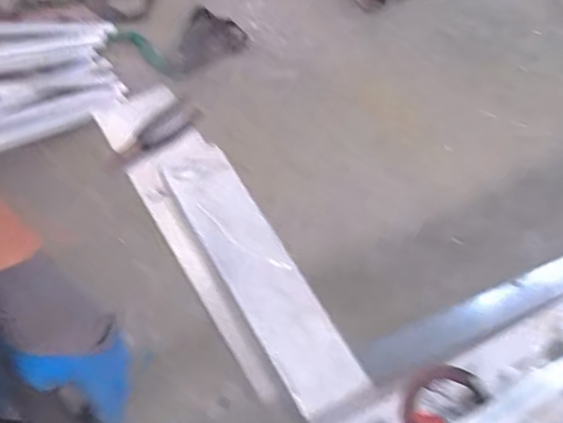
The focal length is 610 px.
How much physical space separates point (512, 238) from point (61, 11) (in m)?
1.418

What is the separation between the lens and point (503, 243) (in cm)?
149.7

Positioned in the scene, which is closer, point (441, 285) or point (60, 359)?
point (60, 359)

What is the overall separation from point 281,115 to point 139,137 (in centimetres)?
74.5

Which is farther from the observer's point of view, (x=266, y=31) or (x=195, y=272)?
(x=266, y=31)

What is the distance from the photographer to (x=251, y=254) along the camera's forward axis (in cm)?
85.8

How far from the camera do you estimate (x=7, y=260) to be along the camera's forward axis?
1.408 ft

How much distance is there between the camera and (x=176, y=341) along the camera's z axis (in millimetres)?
1437

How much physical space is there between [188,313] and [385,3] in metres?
1.055

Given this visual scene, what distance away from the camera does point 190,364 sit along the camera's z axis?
140.6 cm

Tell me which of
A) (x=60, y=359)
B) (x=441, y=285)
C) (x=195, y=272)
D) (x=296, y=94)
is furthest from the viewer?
(x=296, y=94)

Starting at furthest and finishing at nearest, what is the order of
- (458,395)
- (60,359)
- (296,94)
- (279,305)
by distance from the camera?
(296,94) → (279,305) → (458,395) → (60,359)

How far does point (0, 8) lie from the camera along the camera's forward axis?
1.808 m

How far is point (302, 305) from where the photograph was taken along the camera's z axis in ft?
2.707

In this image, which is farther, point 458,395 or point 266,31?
point 266,31

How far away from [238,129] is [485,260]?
76.3 cm

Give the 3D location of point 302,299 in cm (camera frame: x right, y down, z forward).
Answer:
(2.9, 11.9, 83.0)

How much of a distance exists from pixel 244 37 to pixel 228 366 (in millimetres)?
951

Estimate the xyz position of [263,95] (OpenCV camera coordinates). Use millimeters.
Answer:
(-51, -327, 1738)

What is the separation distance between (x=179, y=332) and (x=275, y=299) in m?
0.682

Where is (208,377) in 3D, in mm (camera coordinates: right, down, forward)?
(-168, 380, 1390)

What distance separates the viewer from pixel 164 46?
1.820 meters

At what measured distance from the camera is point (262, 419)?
1.326 m
